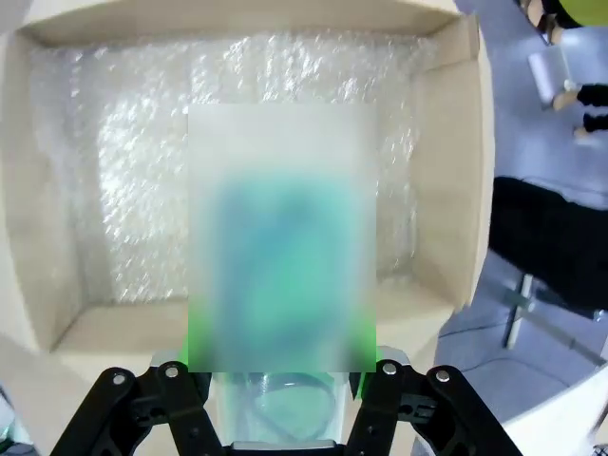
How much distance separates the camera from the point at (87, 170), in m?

0.269m.

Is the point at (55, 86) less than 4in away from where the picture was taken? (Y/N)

N.

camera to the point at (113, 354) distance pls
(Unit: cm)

22.8cm.

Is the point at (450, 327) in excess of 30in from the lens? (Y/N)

Y.

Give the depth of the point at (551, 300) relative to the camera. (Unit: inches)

62.2in.

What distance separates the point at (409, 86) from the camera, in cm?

30.2cm.

